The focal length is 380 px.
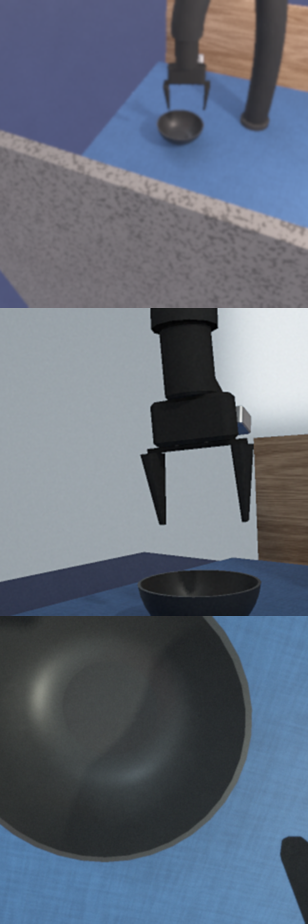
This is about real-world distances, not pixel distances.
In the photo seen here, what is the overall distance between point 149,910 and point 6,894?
101mm

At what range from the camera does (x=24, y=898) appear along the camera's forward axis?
267 mm

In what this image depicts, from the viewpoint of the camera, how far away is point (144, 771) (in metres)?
0.226

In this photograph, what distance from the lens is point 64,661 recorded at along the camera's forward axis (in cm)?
20.6

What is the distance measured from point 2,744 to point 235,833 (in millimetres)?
155

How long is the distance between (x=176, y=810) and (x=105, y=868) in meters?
0.084

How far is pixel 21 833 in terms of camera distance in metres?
0.188

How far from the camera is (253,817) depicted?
0.820 ft

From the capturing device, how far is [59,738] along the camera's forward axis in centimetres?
22.2

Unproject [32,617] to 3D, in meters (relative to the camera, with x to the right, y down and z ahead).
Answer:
(-0.056, -0.071, 0.176)

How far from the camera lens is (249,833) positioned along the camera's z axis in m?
0.254

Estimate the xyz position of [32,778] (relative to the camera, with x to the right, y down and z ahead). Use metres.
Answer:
(-0.067, 0.005, 0.210)

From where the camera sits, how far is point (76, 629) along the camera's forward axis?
0.194 metres

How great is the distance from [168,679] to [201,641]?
3.8 centimetres

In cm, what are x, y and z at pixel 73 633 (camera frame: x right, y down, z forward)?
(-4.2, -7.0, 19.5)

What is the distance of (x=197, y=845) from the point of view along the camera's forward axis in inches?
10.09
